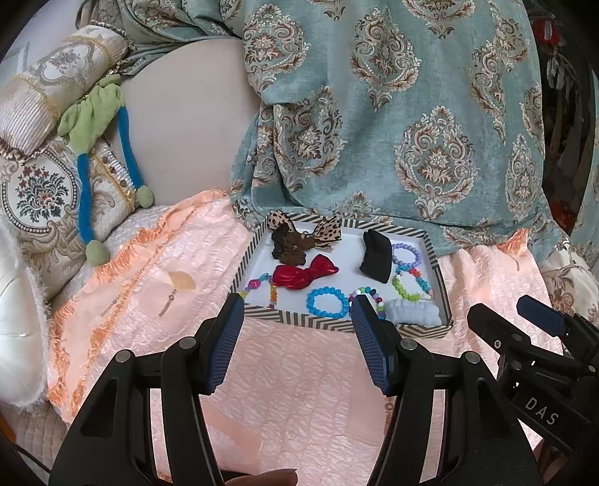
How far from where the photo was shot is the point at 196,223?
491 millimetres

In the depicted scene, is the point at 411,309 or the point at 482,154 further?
the point at 482,154

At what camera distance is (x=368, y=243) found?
41.0cm

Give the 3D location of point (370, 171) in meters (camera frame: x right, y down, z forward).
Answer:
(0.160, -0.158, 0.462)

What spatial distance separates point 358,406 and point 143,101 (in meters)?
0.878

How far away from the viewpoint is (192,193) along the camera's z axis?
636 mm

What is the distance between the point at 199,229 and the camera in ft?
1.552

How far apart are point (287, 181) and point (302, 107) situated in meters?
0.163

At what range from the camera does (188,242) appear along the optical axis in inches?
17.48

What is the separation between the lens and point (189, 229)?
46.2cm

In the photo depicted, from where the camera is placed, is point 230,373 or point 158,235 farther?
point 158,235

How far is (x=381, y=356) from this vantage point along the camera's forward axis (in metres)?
0.073

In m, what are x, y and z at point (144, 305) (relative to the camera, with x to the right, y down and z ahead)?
(-0.259, 0.104, 0.322)

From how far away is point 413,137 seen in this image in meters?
0.416

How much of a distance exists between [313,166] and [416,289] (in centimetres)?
33.3

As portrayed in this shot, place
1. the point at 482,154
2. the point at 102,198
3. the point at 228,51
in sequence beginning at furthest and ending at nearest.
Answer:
the point at 102,198 > the point at 228,51 > the point at 482,154

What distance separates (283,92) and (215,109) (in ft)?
0.686

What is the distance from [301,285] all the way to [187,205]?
40.1 cm

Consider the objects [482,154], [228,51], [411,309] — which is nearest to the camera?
[411,309]

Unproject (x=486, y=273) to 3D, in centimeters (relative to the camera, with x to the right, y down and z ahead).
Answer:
(38.6, 5.7, 35.1)

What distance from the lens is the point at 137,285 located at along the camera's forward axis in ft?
1.147

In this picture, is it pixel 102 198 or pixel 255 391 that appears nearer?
pixel 255 391

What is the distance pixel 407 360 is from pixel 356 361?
0.228m
